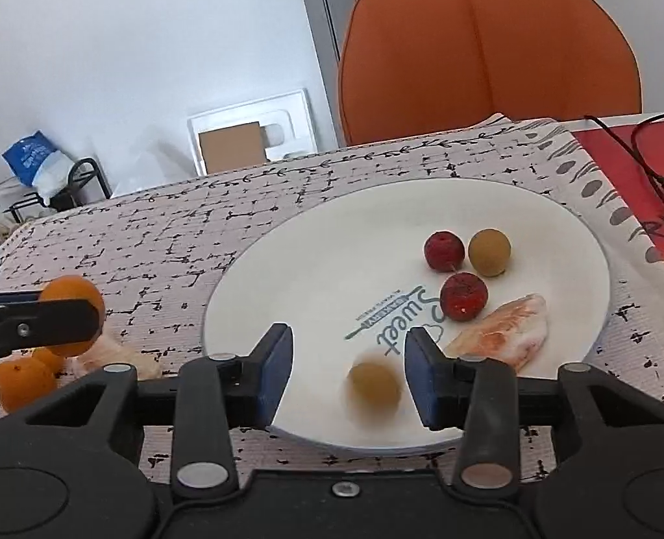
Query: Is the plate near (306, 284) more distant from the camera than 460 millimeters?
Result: No.
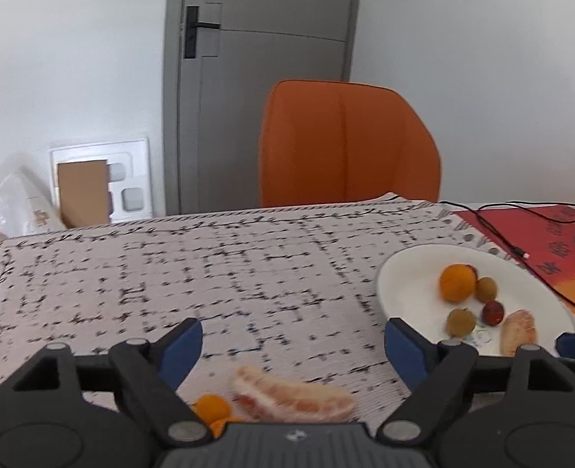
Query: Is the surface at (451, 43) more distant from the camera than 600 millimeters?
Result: Yes.
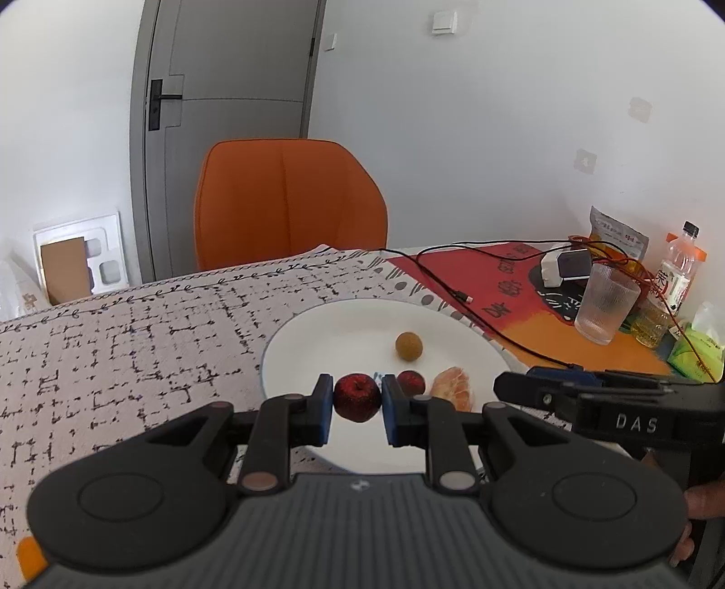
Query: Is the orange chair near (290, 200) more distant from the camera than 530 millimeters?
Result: Yes.
